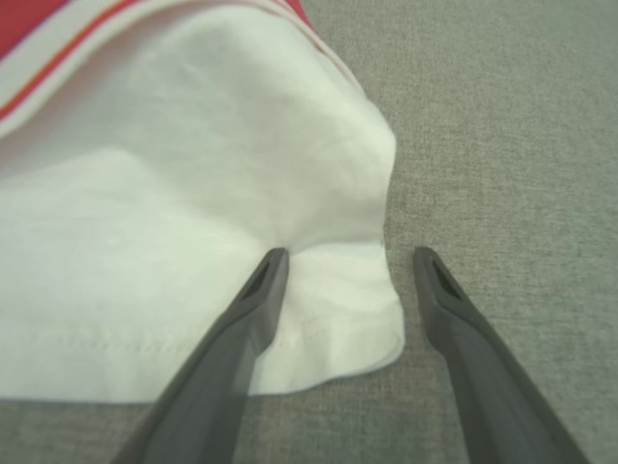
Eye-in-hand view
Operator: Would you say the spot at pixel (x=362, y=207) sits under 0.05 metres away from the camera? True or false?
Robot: False.
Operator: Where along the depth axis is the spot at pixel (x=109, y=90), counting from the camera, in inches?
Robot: Approx. 3.3 inches.
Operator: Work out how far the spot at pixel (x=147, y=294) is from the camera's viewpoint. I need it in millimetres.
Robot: Approx. 88 millimetres.
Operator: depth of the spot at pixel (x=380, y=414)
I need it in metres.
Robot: Approx. 0.078 metres.
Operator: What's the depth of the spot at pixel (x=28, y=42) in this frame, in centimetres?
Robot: Approx. 7.8 centimetres.
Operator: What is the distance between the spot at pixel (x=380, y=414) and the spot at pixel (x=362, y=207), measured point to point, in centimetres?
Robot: Approx. 5.2 centimetres.
